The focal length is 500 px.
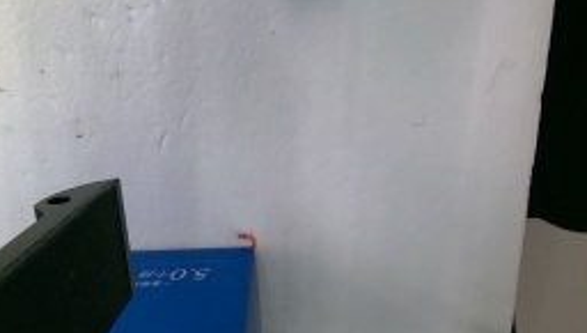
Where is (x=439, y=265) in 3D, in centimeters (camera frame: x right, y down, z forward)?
(7.8, 5.3, 25.9)

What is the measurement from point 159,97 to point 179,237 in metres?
0.07

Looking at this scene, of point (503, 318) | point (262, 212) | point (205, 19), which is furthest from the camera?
point (503, 318)

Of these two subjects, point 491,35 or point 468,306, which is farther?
point 468,306

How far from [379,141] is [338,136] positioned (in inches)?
0.80

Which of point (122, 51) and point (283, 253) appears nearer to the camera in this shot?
point (122, 51)

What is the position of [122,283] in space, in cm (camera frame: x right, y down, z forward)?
(-3.3, 2.3, 9.7)

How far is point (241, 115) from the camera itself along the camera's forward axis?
9.31 inches

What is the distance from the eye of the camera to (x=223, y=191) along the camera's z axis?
24.5cm

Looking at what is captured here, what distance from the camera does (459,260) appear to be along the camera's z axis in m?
0.26

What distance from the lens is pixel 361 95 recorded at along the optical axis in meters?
0.23

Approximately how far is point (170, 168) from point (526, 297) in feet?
3.20

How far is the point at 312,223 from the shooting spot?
251 mm

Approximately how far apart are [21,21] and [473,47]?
0.661ft

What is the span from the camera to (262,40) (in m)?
0.23

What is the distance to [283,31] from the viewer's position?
0.745 feet

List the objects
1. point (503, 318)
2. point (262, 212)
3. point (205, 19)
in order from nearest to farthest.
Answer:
point (205, 19)
point (262, 212)
point (503, 318)

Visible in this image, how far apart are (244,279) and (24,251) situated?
15.5cm

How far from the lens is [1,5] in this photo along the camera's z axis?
22.2cm

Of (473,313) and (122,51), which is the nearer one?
(122,51)

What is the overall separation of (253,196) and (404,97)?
0.286ft

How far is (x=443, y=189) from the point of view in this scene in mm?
248

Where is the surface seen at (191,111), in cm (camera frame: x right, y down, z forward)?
(-4.7, -2.5, 23.5)
